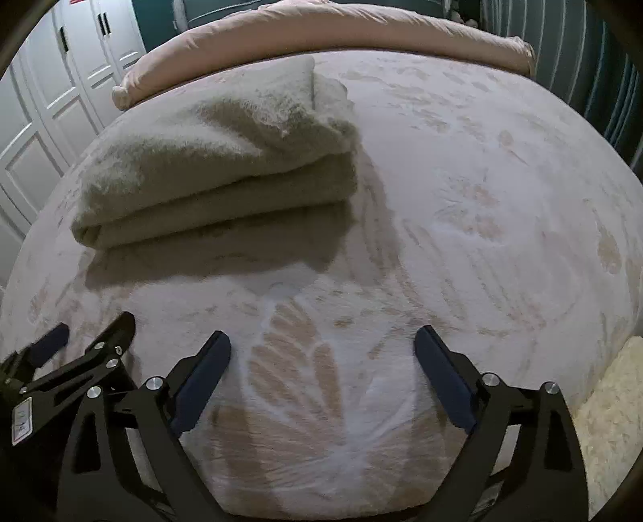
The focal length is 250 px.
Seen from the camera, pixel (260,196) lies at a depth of 14.5cm.
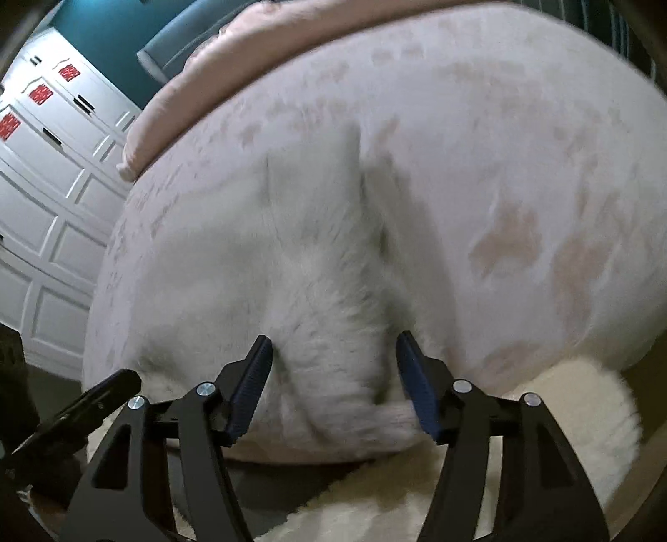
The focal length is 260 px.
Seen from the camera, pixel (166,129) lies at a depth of 68.9cm.
